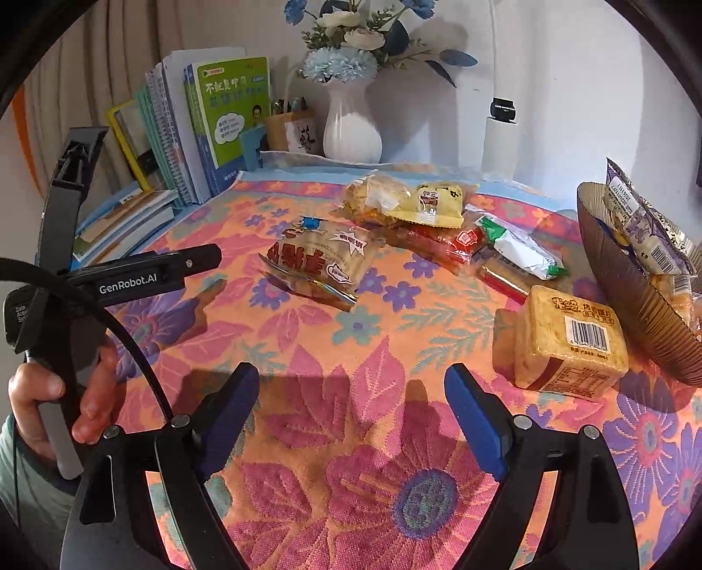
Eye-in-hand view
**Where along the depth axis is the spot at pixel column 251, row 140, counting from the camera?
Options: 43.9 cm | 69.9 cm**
43.9 cm

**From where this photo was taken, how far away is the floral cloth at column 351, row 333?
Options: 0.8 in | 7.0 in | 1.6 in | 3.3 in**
7.0 in

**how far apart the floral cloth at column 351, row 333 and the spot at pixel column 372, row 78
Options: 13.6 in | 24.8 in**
13.6 in

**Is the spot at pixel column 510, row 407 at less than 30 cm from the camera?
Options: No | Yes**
Yes

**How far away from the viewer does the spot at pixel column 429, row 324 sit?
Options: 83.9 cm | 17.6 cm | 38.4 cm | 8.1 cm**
17.6 cm

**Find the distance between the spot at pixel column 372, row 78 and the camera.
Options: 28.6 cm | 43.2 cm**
28.6 cm

